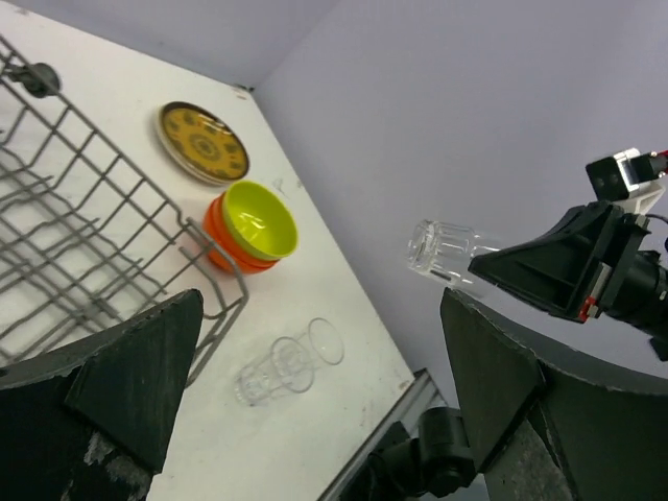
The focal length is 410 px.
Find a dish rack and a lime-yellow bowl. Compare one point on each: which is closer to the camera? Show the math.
Dish rack: pixel (98, 245), depth ≈ 41.3 cm
Lime-yellow bowl: pixel (261, 224), depth ≈ 55.9 cm
Comparison: 41.3 < 55.9
Closer: dish rack
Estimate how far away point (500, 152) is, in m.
0.726
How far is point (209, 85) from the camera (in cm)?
77.0
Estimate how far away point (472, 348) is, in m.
0.115
